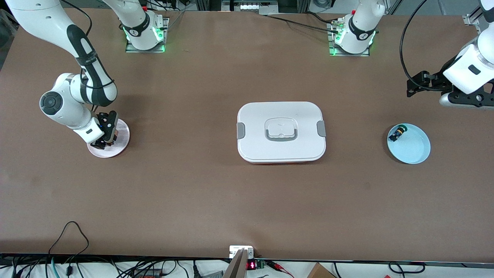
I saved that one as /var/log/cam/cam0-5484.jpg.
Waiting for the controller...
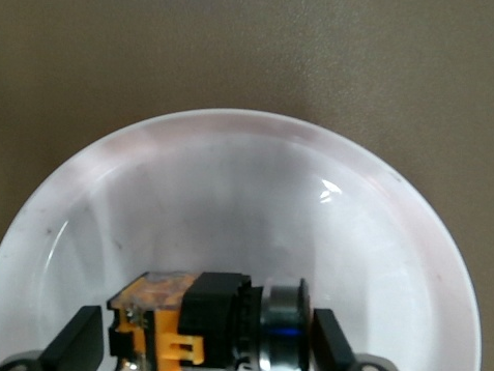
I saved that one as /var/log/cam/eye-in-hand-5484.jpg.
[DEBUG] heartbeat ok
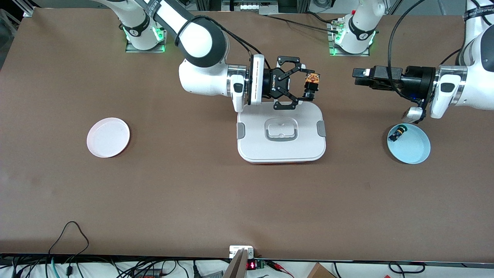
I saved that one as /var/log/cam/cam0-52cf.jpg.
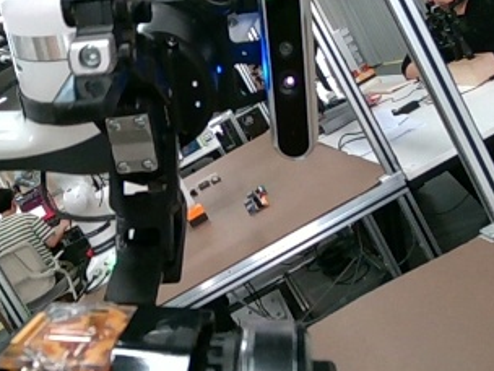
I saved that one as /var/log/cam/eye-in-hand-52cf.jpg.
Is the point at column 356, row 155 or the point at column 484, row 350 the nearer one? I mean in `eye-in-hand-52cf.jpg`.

the point at column 484, row 350

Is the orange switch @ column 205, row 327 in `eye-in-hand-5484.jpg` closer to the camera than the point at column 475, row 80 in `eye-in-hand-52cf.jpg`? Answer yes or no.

yes

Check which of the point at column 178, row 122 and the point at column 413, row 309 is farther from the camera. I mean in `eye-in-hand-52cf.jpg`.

the point at column 413, row 309

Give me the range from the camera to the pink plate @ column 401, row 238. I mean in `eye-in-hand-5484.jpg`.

6.0 inches

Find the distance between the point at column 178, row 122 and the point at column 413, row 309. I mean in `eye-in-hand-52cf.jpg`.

33.7 inches

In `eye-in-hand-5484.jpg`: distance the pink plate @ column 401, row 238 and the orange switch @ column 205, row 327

3.1 inches

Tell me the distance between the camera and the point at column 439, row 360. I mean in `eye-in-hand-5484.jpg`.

6.2 inches

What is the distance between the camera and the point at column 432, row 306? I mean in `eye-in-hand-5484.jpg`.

6.2 inches

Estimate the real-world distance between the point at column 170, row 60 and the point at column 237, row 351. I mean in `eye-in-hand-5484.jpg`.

4.1 inches

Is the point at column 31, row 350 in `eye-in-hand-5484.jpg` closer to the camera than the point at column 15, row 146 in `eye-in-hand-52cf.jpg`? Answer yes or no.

yes

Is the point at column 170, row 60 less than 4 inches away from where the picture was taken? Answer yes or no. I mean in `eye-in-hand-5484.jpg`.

no

